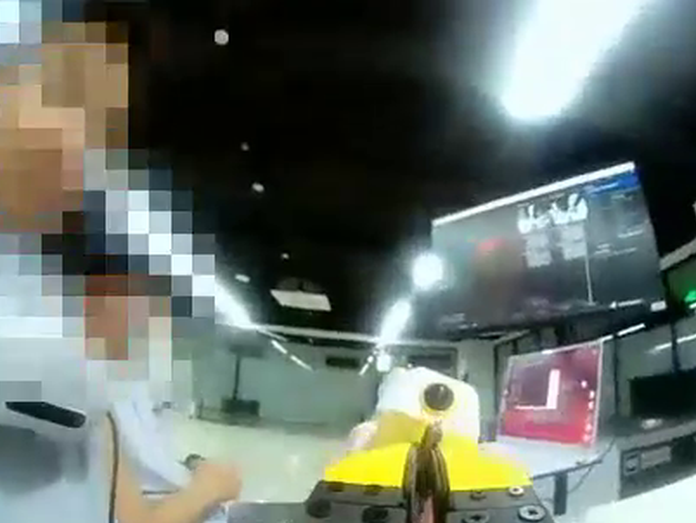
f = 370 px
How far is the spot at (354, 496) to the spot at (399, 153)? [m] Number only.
2.668

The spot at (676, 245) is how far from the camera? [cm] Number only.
257.3

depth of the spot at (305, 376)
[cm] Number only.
482.7

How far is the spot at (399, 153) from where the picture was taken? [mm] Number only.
2580

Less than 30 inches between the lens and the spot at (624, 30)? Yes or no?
no

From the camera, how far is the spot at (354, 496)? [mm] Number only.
75

